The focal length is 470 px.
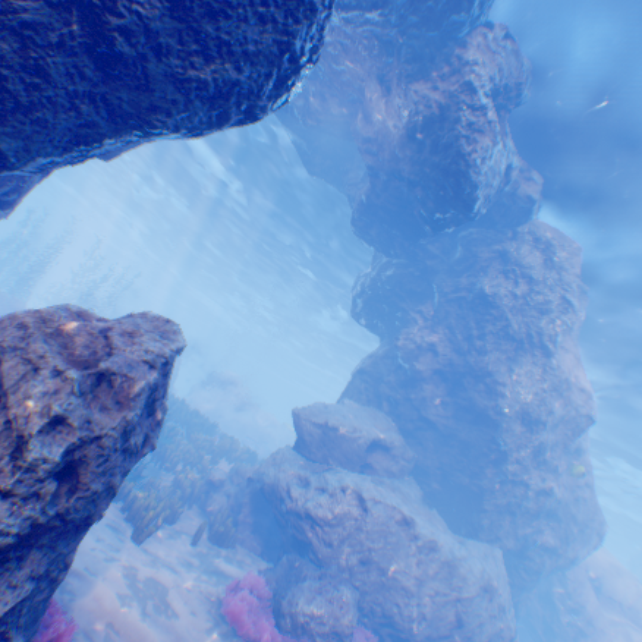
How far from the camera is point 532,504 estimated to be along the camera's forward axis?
14.2 meters

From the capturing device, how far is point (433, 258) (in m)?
14.7

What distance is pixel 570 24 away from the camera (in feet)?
29.2

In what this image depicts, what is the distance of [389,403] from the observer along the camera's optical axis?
15727 mm

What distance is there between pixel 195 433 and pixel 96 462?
14049mm

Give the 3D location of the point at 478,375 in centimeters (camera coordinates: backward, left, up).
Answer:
(-1383, -461, -154)

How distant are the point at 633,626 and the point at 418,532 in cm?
1414

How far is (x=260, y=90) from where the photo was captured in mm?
5195

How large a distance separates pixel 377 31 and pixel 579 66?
442 cm

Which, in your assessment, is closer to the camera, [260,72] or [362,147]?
[260,72]

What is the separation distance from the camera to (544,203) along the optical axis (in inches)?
537

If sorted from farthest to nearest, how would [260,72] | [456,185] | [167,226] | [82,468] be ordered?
[167,226]
[456,185]
[260,72]
[82,468]

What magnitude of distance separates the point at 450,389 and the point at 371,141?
306 inches

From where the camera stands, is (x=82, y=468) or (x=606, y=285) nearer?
(x=82, y=468)

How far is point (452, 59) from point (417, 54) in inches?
28.8

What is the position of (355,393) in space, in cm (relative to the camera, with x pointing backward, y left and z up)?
(-1665, -122, -246)

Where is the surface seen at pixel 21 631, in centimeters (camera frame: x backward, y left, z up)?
(-426, 257, -264)

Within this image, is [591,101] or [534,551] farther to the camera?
[534,551]

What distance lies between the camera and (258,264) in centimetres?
3463

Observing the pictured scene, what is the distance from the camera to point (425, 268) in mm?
14843

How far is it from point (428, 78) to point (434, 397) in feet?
30.4

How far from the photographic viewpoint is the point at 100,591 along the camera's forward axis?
7.47m

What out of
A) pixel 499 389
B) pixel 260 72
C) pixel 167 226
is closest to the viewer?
pixel 260 72
